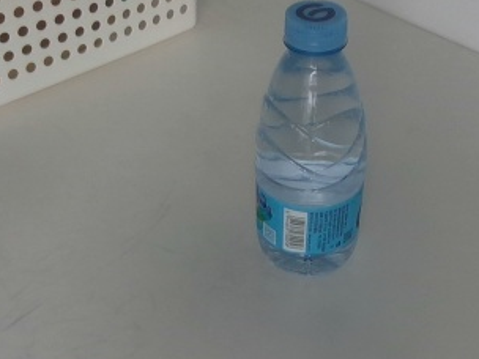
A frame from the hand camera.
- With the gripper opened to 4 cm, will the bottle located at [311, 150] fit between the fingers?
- No.
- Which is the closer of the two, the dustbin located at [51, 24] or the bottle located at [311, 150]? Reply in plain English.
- Of the dustbin located at [51, 24] and the bottle located at [311, 150], nearest the camera position is the bottle.
